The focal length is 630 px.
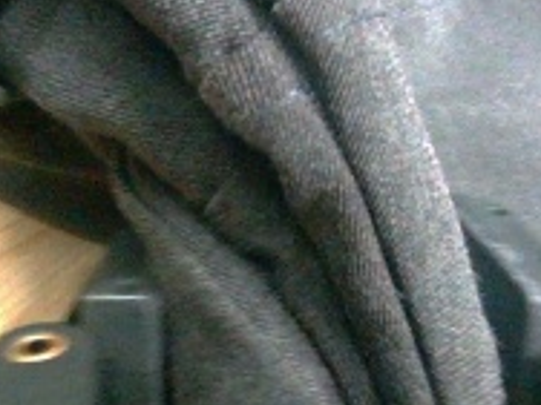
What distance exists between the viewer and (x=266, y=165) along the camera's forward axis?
77 millimetres

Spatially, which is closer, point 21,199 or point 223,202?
point 223,202

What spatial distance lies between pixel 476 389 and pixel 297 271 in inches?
0.98

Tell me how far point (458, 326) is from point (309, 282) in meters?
0.018

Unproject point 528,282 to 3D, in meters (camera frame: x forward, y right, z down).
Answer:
(0.074, 0.030, 0.010)

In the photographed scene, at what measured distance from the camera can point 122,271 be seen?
0.079 metres

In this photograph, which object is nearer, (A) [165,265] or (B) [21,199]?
(A) [165,265]

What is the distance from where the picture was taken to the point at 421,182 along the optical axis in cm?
7.3

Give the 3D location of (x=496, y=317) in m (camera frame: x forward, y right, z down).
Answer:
(0.078, 0.028, 0.014)

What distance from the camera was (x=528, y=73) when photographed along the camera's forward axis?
16.6 centimetres

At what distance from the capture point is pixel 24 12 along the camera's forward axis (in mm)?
81

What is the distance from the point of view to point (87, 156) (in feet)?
0.314

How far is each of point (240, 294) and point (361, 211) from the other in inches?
0.73

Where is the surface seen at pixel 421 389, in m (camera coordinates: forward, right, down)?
(0.072, 0.018, 0.022)

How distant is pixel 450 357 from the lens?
0.236ft

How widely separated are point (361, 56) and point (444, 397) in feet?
0.132

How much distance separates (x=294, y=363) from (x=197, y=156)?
2.8 centimetres

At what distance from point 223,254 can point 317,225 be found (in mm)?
14

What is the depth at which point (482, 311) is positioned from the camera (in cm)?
7.5

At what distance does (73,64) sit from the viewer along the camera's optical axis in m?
0.080
